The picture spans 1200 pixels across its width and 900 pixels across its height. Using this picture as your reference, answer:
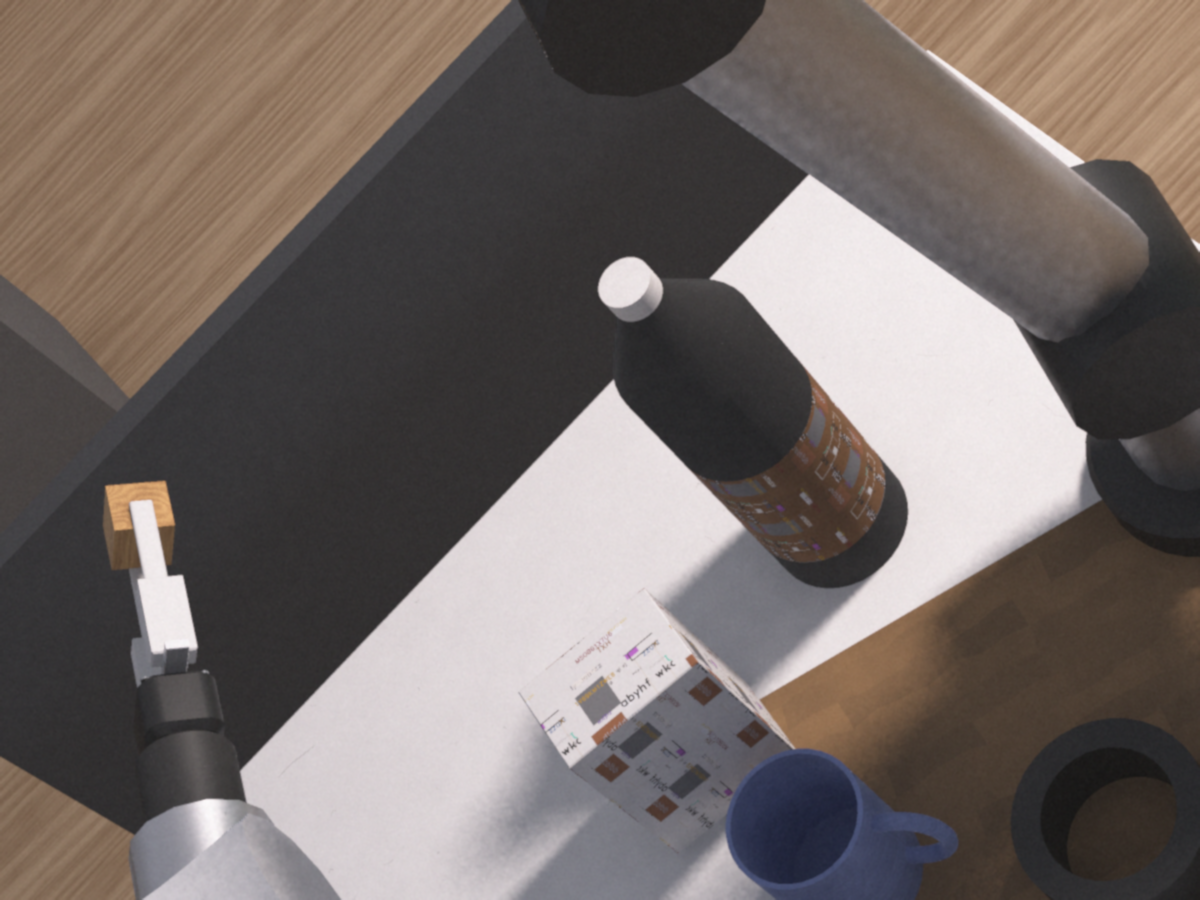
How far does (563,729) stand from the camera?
5.517 ft

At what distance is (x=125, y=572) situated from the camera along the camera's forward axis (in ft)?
6.453

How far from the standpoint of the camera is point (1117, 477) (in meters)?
1.729

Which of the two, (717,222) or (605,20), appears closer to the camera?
(605,20)

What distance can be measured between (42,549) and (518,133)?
1.328 feet

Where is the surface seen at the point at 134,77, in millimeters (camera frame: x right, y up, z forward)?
(-511, 409, 3313)

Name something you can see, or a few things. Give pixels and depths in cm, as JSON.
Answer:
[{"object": "box", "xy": [654, 720], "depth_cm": 168.0}, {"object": "block", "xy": [124, 528], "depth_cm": 166.1}]

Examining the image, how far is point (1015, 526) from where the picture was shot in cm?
178.5

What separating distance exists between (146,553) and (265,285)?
304 millimetres

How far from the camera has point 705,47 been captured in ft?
4.110

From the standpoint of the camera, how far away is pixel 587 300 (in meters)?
2.092

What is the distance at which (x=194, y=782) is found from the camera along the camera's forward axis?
1.548 m

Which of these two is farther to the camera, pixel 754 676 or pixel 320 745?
pixel 320 745

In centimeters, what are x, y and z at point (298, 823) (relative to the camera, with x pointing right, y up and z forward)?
(-19.1, -23.7, 191.8)

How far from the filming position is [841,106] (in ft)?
4.390

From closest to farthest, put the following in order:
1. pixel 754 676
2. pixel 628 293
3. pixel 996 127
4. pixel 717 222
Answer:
pixel 996 127 → pixel 628 293 → pixel 754 676 → pixel 717 222

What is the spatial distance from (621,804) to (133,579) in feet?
0.997

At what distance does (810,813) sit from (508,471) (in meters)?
0.487
